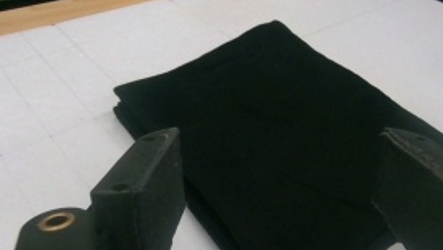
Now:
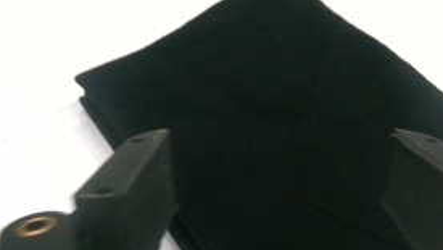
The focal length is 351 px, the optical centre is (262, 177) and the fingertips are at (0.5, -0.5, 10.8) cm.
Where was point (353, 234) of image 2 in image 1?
[334, 202]
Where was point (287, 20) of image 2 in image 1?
[281, 54]
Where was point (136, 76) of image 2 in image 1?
[162, 90]
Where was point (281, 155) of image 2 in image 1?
[276, 147]
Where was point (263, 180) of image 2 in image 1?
[262, 164]
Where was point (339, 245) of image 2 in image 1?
[323, 209]
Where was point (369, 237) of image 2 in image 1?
[347, 204]
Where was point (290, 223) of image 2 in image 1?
[284, 193]
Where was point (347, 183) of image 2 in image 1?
[329, 167]
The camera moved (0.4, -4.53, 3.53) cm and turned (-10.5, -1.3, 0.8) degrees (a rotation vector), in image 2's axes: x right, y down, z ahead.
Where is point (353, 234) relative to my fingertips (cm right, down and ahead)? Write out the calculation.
In image 1: (334, 202)
Lens distortion: small
Without the rotation = (334, 202) rotated by (10.5, 1.3, -0.8) degrees = (343, 136)
Shift in y = 136 − 234 = -98 px
Pixels from centre = 136 − 177 = -41 px
Depth = (focal length × move down − pixels from centre × move ahead) / shift = (351 × (-4.53) − (-41) × 3.53) / (-98) = (-1590.03 − (-144.73)) / (-98) = -1445.3 / (-98) = 14.7 cm
Right of the camera = (x − centre x) × depth / focal length = (353 − 262) × 14.7 / 351 = 3.8 cm
Down from the camera = (y − centre y) × depth / focal length = (234 − 177) × 14.7 / 351 = 2.4 cm
From the fingertips = (right, down, depth) − fingertips = (3.8, 2.4, 14.7) − (0.5, -0.5, 10.8) = (3.3, 2.9, 3.9) cm
Between the fingers? no
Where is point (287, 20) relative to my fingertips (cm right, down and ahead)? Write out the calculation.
In image 1: (281, 54)
Lens distortion: small
Without the rotation = (281, 54) rotated by (10.5, 1.3, -0.8) degrees = (289, -25)
Shift in y = -25 − 20 = -45 px
Pixels from centre = -25 − 177 = -202 px
Depth = (focal length × move down − pixels from centre × move ahead) / shift = (351 × (-4.53) − (-202) × 3.53) / (-45) = (-1590.03 − (-713.06)) / (-45) = -876.97 / (-45) = 19.5 cm
Right of the camera = (x − centre x) × depth / focal length = (287 − 262) × 19.5 / 351 = 1.4 cm
Down from the camera = (y − centre y) × depth / focal length = (20 − 177) × 19.5 / 351 = -8.7 cm
From the fingertips = (right, down, depth) − fingertips = (1.4, -8.7, 19.5) − (0.5, -0.5, 10.8) = (0.9, -8.2, 8.7) cm
Between the fingers? no
